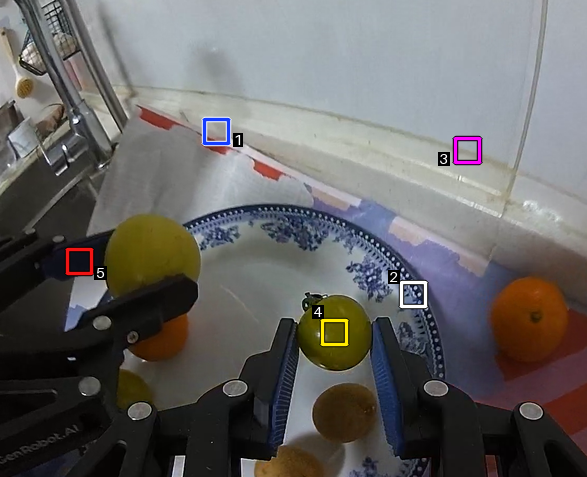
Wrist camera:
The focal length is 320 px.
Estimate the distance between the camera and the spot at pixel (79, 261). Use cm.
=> 14.1 centimeters
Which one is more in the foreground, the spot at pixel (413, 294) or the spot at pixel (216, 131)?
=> The spot at pixel (413, 294)
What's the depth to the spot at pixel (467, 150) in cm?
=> 14.3 centimeters
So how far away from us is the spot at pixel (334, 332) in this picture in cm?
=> 10.9 centimeters
